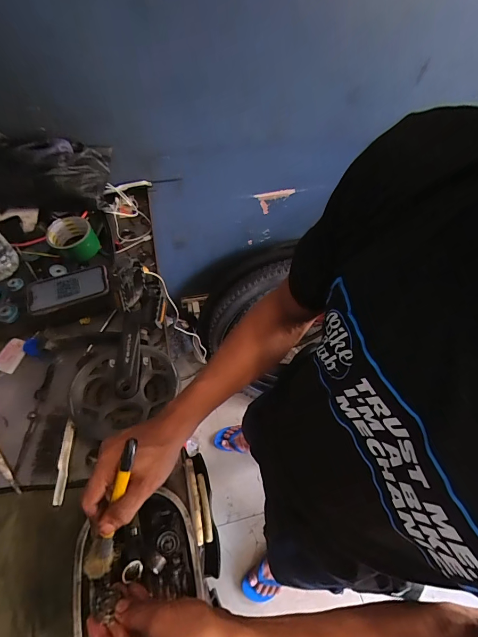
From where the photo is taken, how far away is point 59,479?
507 millimetres

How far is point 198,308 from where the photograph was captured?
1.380 meters

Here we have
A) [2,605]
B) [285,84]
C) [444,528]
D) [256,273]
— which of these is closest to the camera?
[444,528]

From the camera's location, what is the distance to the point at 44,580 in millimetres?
441

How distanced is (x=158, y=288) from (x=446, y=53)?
88.9 centimetres

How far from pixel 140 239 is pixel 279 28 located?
49.8 cm

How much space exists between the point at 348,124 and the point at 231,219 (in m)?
0.431

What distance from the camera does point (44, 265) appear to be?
688mm

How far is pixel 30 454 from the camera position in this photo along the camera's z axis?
1.764ft

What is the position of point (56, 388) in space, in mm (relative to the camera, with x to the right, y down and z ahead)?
(-329, 126, 597)

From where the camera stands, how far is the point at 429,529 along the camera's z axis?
0.732 feet

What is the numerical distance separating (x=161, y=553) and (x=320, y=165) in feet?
3.489

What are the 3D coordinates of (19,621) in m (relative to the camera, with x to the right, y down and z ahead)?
(-0.277, 0.383, 0.417)

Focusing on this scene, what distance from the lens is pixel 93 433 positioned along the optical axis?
1.659ft

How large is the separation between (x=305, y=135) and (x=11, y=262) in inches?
31.62

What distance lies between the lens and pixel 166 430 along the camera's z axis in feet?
1.283

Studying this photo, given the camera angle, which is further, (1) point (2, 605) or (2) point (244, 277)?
(2) point (244, 277)

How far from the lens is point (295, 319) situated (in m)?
0.466

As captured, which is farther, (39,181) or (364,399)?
(39,181)

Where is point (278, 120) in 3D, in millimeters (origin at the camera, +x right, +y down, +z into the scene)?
(99, -495, 825)

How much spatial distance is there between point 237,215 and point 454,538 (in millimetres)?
991

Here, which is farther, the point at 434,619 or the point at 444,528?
the point at 434,619

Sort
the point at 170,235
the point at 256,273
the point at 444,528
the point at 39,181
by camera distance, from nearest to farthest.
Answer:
the point at 444,528 < the point at 39,181 < the point at 170,235 < the point at 256,273
